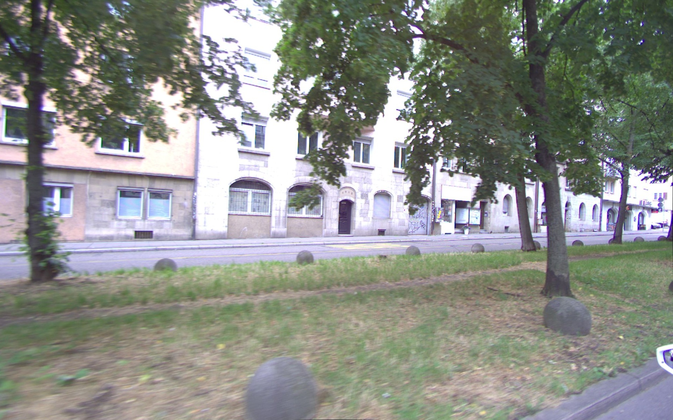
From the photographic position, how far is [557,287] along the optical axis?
229 inches

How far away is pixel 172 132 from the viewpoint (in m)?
6.11

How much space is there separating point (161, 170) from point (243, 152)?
3958mm

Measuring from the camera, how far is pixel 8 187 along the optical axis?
13.4 meters

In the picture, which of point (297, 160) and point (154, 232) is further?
point (297, 160)

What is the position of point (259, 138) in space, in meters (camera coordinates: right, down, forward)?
(-4.39, -3.97, 19.11)

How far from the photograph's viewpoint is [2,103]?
13.3 m

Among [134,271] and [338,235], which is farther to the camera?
[338,235]

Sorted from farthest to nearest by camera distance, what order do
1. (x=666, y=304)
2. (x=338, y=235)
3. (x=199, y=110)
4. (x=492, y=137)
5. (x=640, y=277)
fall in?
(x=338, y=235)
(x=640, y=277)
(x=666, y=304)
(x=492, y=137)
(x=199, y=110)

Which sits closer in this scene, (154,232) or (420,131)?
(420,131)

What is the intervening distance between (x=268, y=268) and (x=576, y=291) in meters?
6.15

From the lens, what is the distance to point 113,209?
1509 centimetres

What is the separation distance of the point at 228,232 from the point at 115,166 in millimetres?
5735

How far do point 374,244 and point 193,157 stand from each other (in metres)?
9.57

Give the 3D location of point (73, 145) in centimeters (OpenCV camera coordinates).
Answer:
(-1103, -267, 1434)

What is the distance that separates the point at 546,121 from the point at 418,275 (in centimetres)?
387

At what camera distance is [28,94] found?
17.8ft

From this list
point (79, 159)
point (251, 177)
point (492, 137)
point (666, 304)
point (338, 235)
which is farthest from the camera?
point (338, 235)

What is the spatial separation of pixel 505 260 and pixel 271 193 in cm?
1247

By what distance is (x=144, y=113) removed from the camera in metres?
5.96

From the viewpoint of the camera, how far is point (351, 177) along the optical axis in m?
21.4

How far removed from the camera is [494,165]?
5.81m

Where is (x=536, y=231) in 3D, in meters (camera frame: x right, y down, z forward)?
(16.16, 1.53, 28.22)
